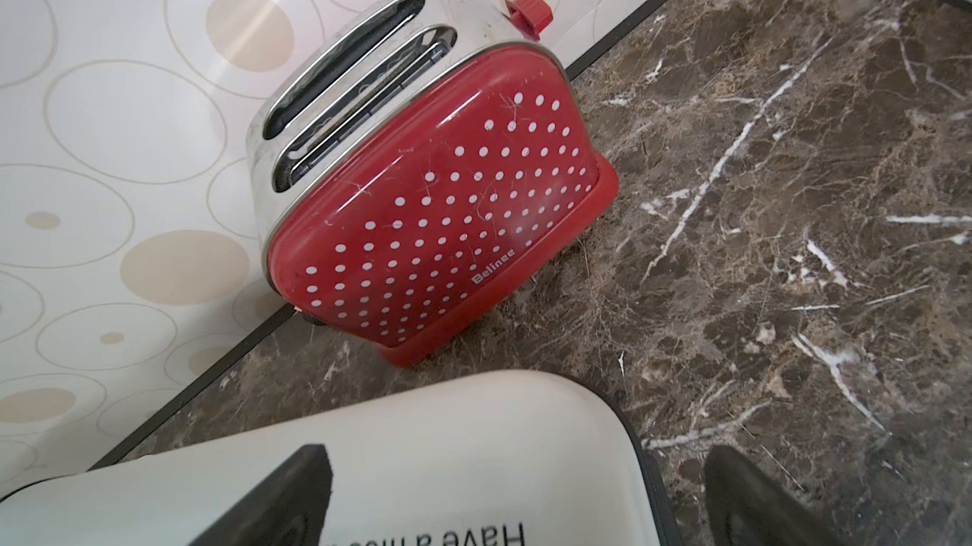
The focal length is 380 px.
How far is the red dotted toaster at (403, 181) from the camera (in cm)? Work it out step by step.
Physical size: about 23.0 cm
Edges: (276, 290), (552, 55)
Size in the image = sqrt((552 - 276)^2 + (290 - 55)^2) = 362 px
Depth = focal length * physical size / size in the image = 380 * 23.0 / 362 = 24.1 cm
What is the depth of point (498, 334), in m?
0.366
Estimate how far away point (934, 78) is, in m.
0.316
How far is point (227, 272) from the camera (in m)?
0.431
